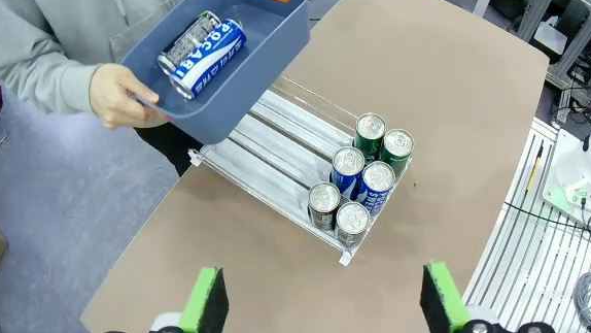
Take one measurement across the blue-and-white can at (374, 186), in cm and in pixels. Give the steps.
Real size ≈ 4.8 cm
Edges: (362, 180), (388, 194)
Apparent size = √((388 - 362)² + (194 - 180)²) = 30 px
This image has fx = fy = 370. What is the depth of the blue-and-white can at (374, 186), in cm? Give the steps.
Depth = focal length × real size / apparent size = 370 × 4.8 / 30 = 59.2 cm
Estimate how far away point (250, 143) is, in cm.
75.5
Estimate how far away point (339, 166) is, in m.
0.589
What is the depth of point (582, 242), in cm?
80.6
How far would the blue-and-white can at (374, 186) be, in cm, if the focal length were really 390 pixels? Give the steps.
Depth = focal length × real size / apparent size = 390 × 4.8 / 30 = 62.4 cm
